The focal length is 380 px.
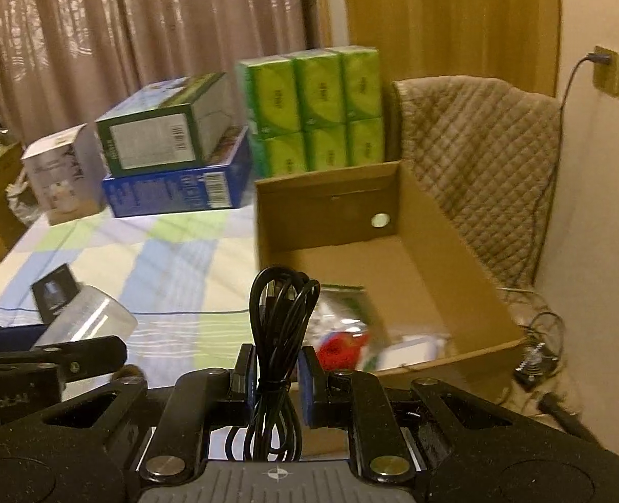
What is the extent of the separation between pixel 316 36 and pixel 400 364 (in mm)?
1418

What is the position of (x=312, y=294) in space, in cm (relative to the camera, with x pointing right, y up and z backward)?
(0.1, -1.6, -14.7)

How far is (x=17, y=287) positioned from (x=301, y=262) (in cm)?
54.7

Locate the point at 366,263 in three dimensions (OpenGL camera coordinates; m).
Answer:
(0.084, -0.017, -0.563)

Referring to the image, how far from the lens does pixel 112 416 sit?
6.6cm

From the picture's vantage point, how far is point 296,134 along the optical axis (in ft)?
2.168

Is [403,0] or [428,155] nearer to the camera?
[403,0]

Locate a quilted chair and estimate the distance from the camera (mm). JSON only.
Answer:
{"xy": [483, 154], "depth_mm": 770}

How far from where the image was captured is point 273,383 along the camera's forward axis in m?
0.128

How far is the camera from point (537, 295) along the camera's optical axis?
0.892m

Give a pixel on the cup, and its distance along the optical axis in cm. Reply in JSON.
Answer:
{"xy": [87, 322], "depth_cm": 17.2}

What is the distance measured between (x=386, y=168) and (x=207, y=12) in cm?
132.9

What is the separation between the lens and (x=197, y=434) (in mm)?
64

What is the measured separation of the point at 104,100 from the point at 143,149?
1228mm

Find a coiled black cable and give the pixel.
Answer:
(280, 314)

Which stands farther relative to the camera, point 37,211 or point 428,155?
point 37,211

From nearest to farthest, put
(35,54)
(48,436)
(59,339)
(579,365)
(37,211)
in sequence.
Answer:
(48,436), (59,339), (579,365), (37,211), (35,54)

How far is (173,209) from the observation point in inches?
28.33

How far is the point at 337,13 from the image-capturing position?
80.3 cm

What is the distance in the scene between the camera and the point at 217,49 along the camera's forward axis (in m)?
1.471
